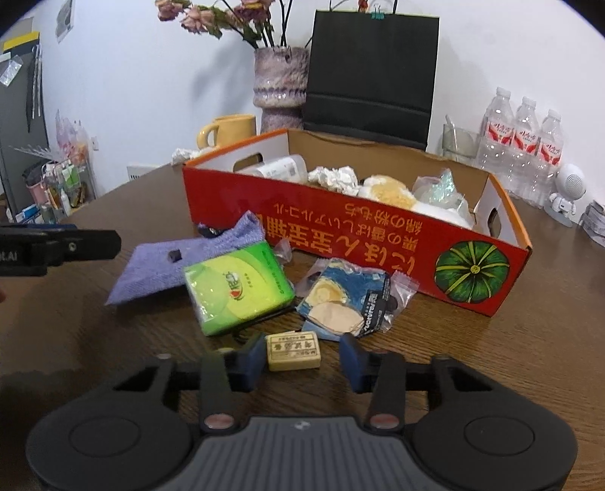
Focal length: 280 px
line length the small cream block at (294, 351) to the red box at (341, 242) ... 10.3 cm.
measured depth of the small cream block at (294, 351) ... 16.3 cm.
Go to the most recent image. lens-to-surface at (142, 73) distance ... 76.4 cm.
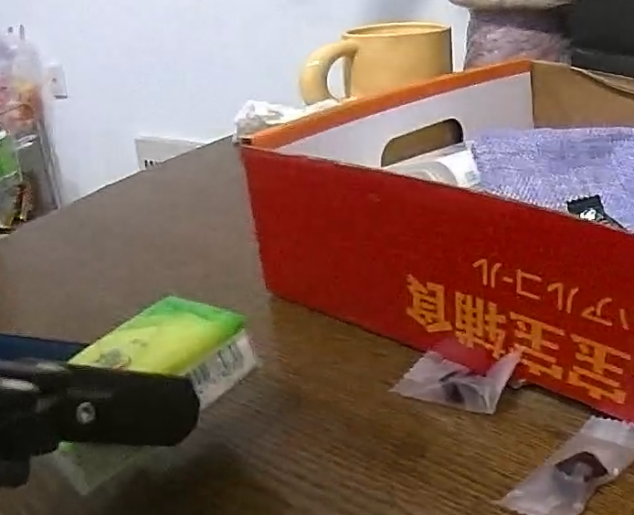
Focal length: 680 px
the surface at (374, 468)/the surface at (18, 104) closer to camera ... The surface at (374, 468).
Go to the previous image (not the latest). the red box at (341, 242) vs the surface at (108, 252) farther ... The red box at (341, 242).
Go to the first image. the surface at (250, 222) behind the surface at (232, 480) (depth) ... 19.0 cm.
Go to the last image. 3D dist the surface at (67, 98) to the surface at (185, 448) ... 155.7 cm.
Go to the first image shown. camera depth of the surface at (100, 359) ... 15.8 cm.
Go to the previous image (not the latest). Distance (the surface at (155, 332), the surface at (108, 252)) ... 7.0 cm.
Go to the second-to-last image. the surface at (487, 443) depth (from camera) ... 4.1 cm.
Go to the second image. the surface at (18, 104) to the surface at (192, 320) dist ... 172.9 cm.
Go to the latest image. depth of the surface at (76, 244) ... 42.7 cm.
